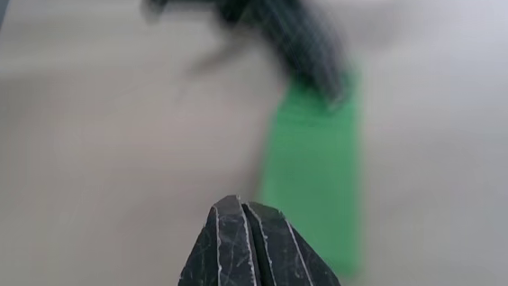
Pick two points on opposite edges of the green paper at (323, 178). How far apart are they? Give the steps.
Physical span ≈ 3.9 cm
Endpoints: (262, 178), (358, 178)
Span in the image = 358 - 262 = 96 px
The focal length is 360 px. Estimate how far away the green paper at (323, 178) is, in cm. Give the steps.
Distance = focal length * physical span / span in the image = 360 * 3.9 / 96 = 14.6 cm
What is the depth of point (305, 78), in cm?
17.0
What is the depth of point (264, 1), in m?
0.172
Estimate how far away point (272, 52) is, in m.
0.200
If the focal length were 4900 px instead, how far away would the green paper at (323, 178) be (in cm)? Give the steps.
Distance = focal length * physical span / span in the image = 4900 * 3.9 / 96 = 199.1 cm
